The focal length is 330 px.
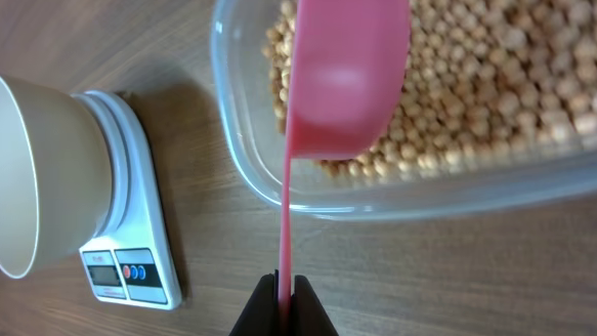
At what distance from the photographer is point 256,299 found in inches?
2.98

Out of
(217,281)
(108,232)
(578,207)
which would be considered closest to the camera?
(578,207)

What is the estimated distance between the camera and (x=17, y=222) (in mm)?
310

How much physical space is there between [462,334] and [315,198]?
0.117 m

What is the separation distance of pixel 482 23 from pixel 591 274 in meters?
0.116

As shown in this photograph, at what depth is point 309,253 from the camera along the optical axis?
223 millimetres

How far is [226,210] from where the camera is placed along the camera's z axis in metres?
0.262

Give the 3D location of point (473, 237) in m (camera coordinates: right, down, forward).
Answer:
(0.088, 0.035, 0.169)

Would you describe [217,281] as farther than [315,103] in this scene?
Yes

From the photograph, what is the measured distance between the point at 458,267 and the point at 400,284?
3.3 centimetres

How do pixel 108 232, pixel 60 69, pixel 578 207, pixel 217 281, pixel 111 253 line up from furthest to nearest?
1. pixel 60 69
2. pixel 111 253
3. pixel 108 232
4. pixel 217 281
5. pixel 578 207

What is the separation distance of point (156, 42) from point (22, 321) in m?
0.610

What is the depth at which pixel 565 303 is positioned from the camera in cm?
15.2

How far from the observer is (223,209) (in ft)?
0.865

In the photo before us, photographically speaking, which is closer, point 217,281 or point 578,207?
point 578,207

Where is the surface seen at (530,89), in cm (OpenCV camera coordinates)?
(8.3, -2.8, 12.0)

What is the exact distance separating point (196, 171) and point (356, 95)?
21.1 centimetres

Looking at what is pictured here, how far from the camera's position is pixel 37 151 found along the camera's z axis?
214 millimetres

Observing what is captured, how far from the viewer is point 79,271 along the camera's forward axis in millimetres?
424

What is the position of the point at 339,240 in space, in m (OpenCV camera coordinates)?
(0.026, 0.045, 0.210)

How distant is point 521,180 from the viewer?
10.0 cm

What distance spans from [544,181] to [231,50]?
129 mm

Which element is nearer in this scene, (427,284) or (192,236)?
(427,284)
